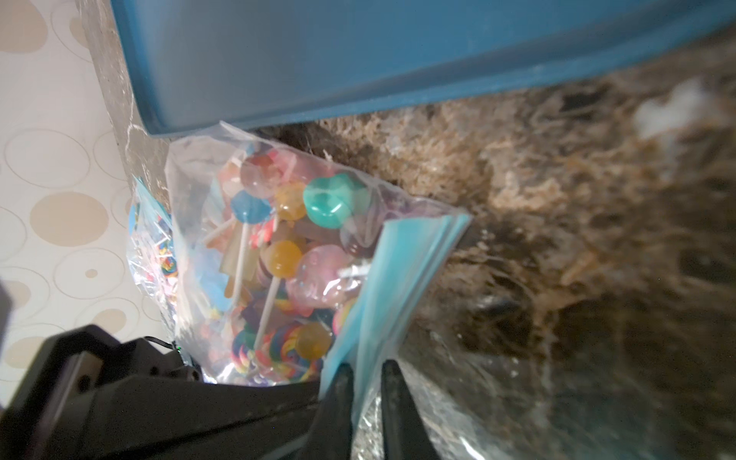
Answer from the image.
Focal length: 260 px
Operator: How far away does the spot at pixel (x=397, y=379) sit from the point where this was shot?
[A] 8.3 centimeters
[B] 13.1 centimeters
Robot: A
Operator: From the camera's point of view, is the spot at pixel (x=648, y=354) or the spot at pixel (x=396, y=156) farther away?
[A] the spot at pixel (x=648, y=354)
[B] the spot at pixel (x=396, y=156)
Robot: B
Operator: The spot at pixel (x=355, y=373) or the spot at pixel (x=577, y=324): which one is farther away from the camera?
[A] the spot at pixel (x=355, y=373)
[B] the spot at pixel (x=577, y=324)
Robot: A
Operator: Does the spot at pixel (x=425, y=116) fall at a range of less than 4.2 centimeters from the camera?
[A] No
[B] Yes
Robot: A
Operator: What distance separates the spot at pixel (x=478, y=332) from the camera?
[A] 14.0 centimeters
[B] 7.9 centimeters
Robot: B
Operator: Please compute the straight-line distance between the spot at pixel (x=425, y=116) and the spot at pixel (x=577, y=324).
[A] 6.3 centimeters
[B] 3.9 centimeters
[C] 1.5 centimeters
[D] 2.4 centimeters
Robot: A
